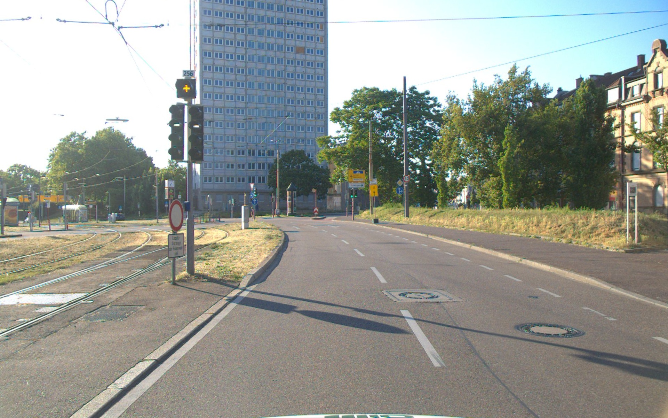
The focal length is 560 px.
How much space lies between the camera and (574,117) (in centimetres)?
4278

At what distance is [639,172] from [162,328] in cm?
5659

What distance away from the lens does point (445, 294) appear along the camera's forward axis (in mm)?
10053

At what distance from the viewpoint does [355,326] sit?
24.2ft

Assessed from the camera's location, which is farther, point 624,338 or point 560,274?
point 560,274

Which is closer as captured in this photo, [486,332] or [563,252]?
[486,332]

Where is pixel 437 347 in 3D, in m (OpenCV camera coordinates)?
(1.10, 1.52, 6.33)

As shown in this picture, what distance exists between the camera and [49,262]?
16378 millimetres

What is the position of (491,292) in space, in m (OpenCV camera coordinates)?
(2.82, 1.52, 10.40)

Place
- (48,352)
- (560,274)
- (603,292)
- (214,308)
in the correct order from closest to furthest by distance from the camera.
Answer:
(48,352) < (214,308) < (603,292) < (560,274)

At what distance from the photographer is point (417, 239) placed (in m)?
26.0

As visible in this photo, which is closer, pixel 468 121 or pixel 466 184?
pixel 468 121

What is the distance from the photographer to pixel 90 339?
21.4ft

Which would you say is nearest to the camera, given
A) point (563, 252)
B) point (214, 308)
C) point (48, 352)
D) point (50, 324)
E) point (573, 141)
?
point (48, 352)

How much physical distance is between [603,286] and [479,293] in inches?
114

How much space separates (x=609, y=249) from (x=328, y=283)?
11433mm

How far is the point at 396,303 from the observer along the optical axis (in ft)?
29.5

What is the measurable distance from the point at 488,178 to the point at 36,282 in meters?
45.0

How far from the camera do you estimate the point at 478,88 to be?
48.7 meters

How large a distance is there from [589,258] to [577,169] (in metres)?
32.6

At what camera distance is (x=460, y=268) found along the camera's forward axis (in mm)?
14269

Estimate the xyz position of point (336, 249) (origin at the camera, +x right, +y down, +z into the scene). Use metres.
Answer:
(-0.10, 1.54, 20.76)

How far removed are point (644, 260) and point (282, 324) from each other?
474 inches
